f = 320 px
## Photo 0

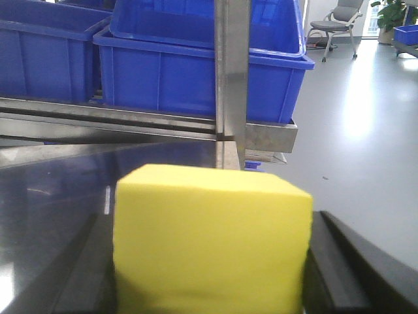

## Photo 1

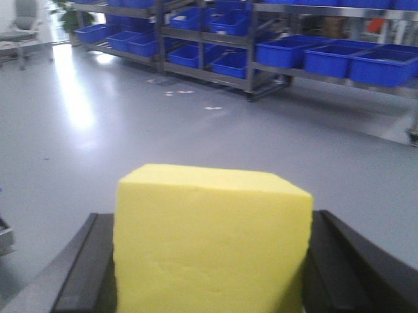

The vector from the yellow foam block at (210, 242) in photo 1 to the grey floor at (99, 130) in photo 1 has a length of 252.3cm.
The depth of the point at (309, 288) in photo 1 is 9.0cm.
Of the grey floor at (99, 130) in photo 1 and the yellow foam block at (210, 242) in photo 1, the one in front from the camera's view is the yellow foam block.
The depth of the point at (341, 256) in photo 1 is 9.3cm.
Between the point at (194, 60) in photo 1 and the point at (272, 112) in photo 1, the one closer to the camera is the point at (272, 112) in photo 1.
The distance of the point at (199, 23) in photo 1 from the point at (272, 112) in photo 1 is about 122.8cm.
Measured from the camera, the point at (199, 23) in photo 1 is 321.0cm away.
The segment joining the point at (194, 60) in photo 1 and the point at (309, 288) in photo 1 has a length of 337.0cm.
